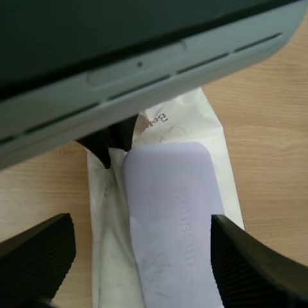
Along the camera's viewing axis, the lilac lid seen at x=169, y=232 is 15.3 cm out.
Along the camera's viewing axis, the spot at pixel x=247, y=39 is 6.4 cm out.
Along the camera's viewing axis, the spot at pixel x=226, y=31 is 5.7 cm out.
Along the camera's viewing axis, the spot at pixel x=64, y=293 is 19.5 cm out.
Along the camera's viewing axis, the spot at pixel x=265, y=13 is 5.9 cm out.
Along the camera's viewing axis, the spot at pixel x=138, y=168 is 15.6 cm out.
